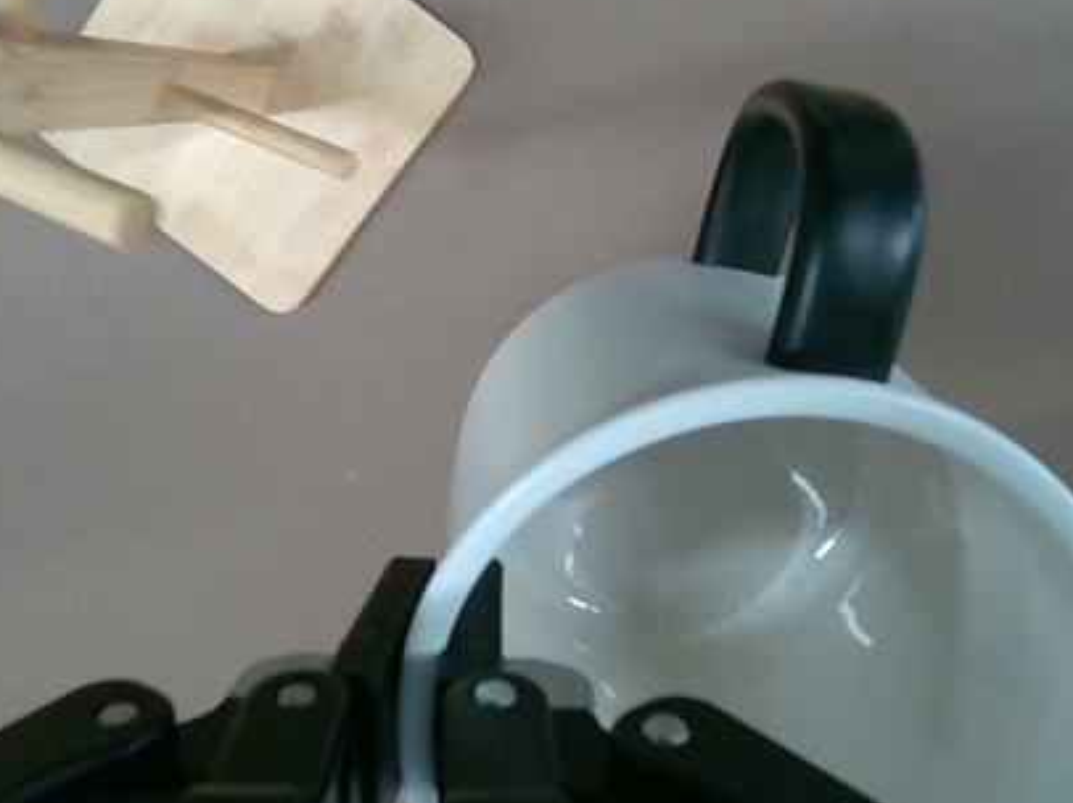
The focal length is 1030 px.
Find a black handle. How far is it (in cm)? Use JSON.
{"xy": [820, 159], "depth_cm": 12.9}
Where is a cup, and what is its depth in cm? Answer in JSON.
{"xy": [786, 537], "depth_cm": 20.6}
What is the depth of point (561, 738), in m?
0.117
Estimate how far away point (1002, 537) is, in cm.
15.8
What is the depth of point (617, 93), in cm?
48.3
